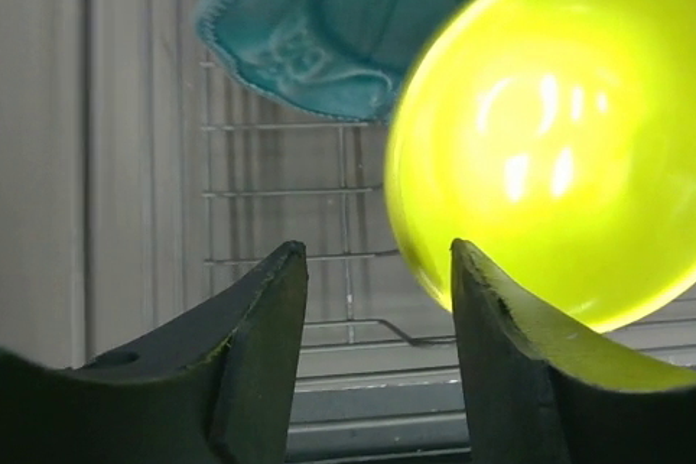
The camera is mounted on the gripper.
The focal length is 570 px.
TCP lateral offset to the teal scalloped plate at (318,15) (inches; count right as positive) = -0.8
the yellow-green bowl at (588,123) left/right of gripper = right
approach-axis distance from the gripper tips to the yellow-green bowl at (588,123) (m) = 0.049
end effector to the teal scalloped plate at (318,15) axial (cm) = 7.7
